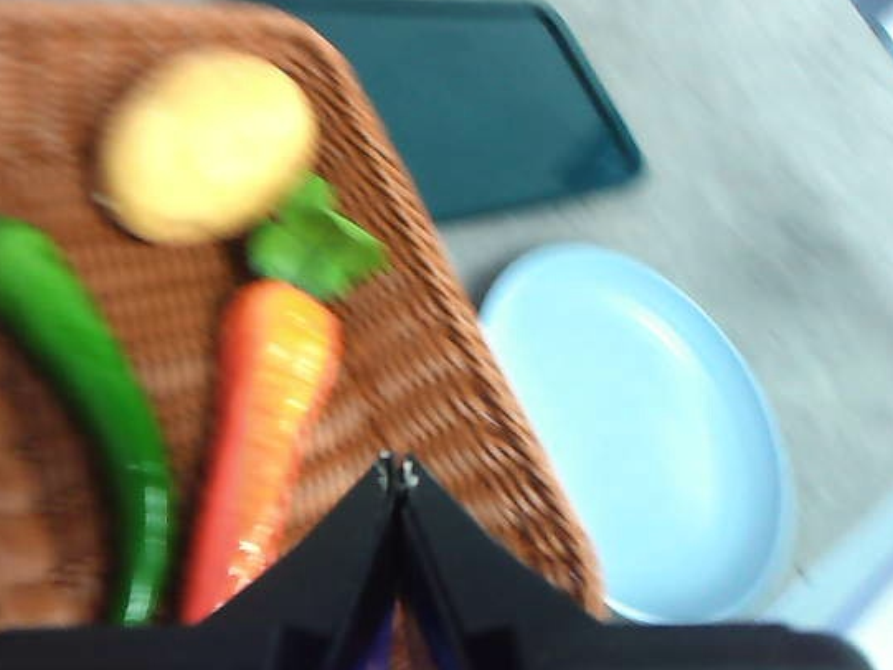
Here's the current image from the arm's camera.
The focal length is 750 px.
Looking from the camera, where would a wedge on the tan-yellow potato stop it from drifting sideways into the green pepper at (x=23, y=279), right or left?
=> Left.
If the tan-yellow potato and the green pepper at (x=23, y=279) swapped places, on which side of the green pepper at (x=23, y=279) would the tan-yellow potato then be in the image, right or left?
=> Left.
